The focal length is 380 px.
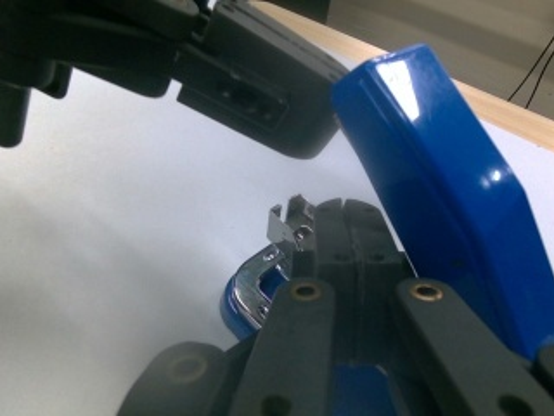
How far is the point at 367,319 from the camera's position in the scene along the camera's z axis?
73 mm

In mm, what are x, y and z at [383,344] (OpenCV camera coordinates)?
(21, 27, 73)

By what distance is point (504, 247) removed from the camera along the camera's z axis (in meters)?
0.07

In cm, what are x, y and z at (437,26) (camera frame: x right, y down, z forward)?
(54.6, -61.6, 122.8)

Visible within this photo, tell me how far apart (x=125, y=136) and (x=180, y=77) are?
0.16m

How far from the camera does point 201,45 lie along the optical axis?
0.08m

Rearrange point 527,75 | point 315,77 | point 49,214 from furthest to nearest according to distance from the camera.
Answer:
point 527,75 > point 49,214 > point 315,77

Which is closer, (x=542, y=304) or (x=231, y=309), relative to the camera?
(x=542, y=304)

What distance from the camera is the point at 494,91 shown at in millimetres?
1200

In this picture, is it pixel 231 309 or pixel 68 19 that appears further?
pixel 231 309

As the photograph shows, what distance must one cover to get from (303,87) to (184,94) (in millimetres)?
27

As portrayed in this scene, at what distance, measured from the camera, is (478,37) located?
1156mm

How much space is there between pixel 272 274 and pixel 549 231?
0.15m

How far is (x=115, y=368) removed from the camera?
0.13m

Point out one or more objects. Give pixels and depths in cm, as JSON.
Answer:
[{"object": "shiny metal staple channel", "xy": [279, 238], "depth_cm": 12.0}, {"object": "cover", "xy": [447, 182], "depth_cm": 7.0}]

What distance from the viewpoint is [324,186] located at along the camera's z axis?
201 mm

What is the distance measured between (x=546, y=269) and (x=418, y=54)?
5.2 cm

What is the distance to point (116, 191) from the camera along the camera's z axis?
19.1cm
